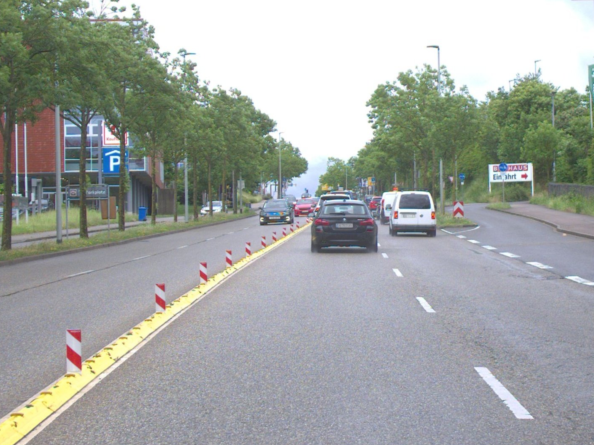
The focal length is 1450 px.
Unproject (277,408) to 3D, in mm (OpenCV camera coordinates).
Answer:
(-139, 1347, 10527)

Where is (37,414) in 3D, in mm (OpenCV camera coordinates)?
(-1853, 1364, 10354)

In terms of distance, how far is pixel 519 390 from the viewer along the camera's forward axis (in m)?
11.4

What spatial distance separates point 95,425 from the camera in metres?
9.71

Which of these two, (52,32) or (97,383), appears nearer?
(97,383)

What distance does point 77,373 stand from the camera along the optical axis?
1147 cm

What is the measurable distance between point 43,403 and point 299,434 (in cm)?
248

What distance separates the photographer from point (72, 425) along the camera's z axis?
9.52 m

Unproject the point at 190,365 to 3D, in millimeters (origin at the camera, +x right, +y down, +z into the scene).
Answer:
(-960, 1281, 13025)

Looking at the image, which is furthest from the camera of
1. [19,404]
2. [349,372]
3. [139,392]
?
[349,372]

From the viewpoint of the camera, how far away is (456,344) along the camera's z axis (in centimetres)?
1507

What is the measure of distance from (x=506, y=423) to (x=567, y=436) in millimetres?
645

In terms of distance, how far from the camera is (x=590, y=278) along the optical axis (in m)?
28.0

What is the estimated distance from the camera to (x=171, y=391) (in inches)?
444

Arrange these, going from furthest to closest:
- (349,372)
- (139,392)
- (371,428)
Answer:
(349,372) → (139,392) → (371,428)

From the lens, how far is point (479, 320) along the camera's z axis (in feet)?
59.4

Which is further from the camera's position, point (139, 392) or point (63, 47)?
point (63, 47)

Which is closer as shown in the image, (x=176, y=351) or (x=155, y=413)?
(x=155, y=413)

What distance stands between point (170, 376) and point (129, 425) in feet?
8.48

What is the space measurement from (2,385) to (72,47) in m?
31.8

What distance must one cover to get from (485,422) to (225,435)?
180 centimetres

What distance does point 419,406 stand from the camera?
10646 mm

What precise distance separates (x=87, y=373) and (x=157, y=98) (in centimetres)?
5405
